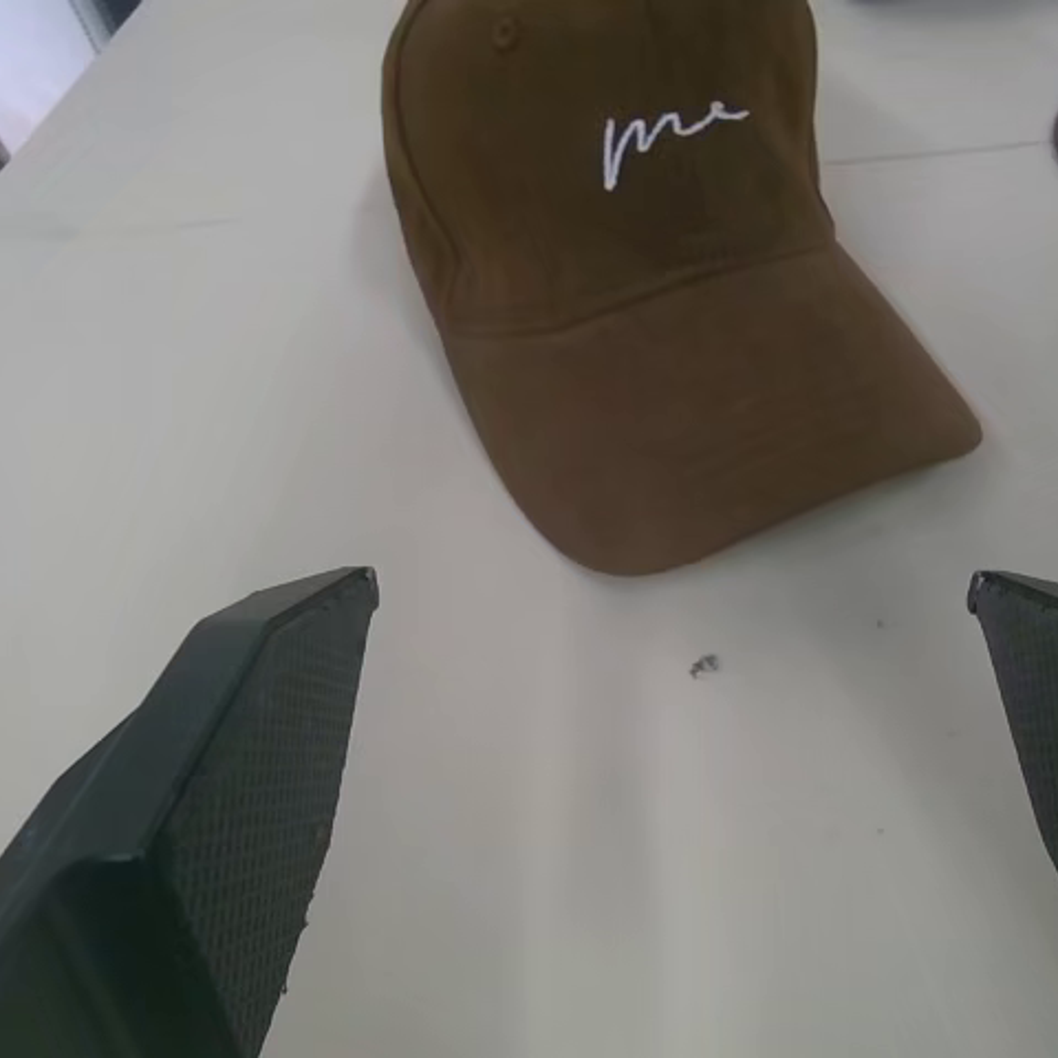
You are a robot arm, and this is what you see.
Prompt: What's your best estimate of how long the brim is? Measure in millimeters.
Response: 148 millimeters

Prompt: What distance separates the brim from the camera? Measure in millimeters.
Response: 266 millimeters

